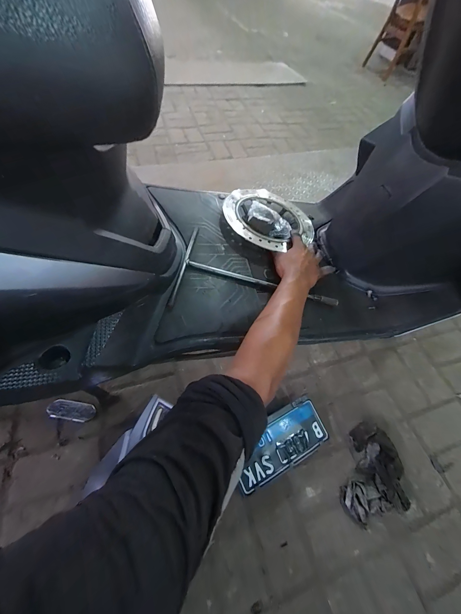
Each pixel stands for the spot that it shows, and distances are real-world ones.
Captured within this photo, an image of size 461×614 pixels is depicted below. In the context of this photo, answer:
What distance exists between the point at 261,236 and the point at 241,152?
52.68 inches

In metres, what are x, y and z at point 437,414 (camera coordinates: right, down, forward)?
(0.624, 0.325, 0.750)

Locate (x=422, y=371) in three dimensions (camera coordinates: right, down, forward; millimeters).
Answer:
(642, 217, 832)

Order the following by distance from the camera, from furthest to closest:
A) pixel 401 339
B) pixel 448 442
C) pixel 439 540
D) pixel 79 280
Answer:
pixel 401 339, pixel 448 442, pixel 439 540, pixel 79 280

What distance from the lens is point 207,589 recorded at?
540 millimetres

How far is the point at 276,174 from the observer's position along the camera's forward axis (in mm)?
1413

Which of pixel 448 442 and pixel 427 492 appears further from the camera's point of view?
pixel 448 442

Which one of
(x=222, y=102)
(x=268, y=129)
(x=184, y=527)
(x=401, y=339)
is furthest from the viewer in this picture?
(x=222, y=102)

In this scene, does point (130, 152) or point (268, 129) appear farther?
point (268, 129)

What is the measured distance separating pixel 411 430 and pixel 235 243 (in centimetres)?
75.3

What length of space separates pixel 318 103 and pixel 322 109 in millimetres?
69

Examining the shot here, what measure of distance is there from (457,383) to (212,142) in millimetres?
1734

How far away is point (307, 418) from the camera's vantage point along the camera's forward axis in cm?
69.6

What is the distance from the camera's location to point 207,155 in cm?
150.3

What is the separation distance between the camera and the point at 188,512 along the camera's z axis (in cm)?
18.3

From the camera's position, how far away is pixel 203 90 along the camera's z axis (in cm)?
196.6

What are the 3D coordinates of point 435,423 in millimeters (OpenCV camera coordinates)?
(606, 343, 737)

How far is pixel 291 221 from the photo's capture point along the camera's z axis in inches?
23.25

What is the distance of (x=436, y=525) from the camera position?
1.957ft

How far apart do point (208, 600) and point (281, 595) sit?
6.22 inches

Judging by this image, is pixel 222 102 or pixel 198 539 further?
pixel 222 102

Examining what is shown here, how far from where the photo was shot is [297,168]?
57.21 inches

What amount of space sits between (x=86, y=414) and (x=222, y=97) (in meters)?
2.341
